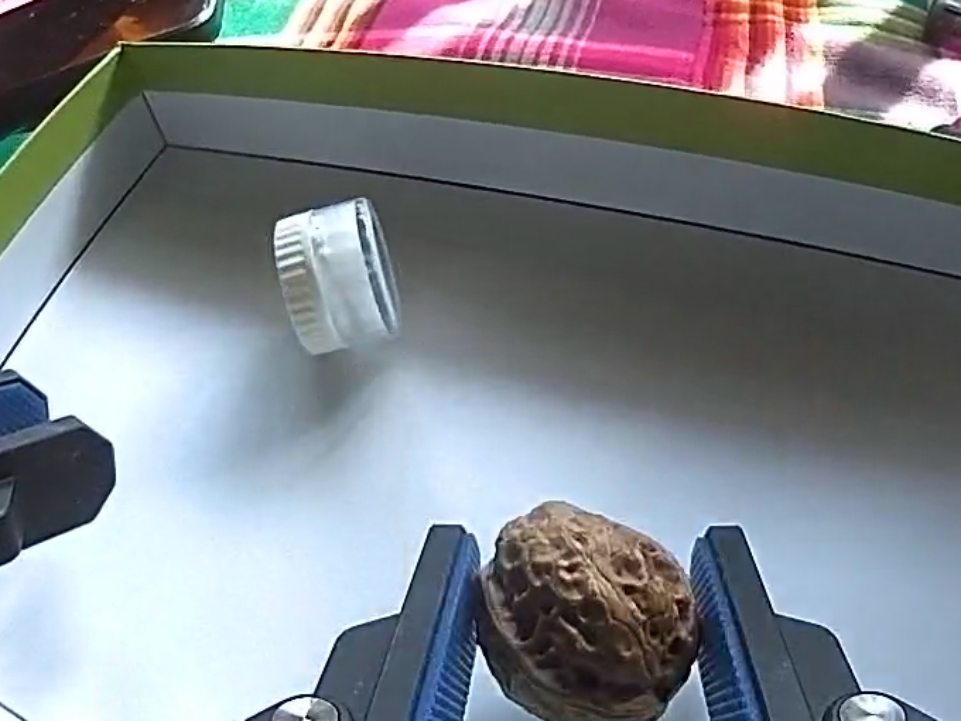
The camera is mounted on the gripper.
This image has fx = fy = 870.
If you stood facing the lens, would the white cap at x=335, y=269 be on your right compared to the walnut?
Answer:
Yes
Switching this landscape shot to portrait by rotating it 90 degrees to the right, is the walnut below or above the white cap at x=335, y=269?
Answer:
Below
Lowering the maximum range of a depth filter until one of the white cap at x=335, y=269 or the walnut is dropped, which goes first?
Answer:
The white cap
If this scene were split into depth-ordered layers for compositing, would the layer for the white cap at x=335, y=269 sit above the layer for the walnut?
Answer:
No
